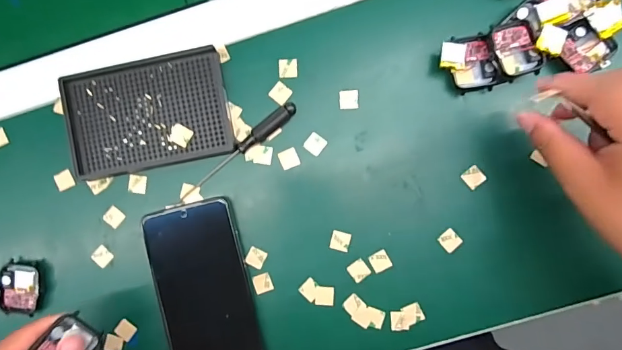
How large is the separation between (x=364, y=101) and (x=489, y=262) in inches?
6.68

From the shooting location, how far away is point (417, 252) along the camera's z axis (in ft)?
1.179

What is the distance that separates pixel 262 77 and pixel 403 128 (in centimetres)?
12.9

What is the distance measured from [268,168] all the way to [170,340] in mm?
169

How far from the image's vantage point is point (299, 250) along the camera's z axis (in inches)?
13.97

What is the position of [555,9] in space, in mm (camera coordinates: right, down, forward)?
(192, -131, 355)

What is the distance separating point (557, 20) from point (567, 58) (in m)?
0.032

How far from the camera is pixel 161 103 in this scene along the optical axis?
338 mm

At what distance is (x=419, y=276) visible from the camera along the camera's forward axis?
359mm

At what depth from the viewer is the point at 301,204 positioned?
0.357 metres

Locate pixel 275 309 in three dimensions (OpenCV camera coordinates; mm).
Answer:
(-31, 116, 350)

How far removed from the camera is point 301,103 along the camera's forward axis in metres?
0.359

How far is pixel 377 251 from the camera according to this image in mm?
358

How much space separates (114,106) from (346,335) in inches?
10.98

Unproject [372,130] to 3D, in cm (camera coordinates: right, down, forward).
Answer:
(5.1, -3.7, 36.0)

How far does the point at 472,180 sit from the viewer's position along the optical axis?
363 mm

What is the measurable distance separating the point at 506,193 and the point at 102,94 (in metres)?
0.353

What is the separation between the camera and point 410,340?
1.167ft
